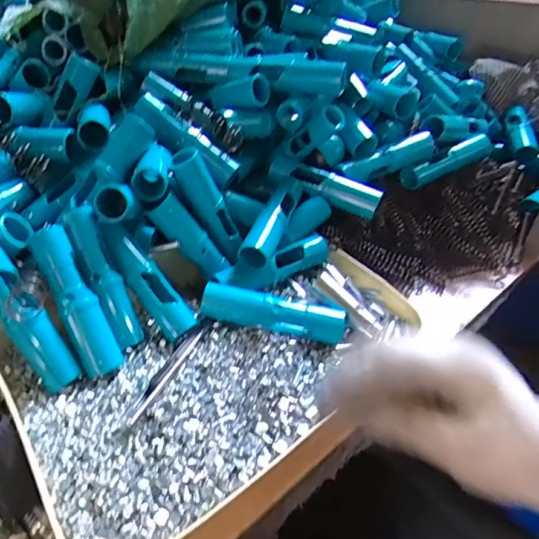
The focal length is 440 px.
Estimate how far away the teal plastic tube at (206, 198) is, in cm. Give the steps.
Edge pixels: (176, 152), (237, 258)
Actual size ~ 11.5 cm
Apparent size = sqrt((237 - 176)**2 + (258 - 152)**2) = 122 px
Distance = focal length * actual size / apparent size = 440 * 11.5 / 122 = 41.5 cm
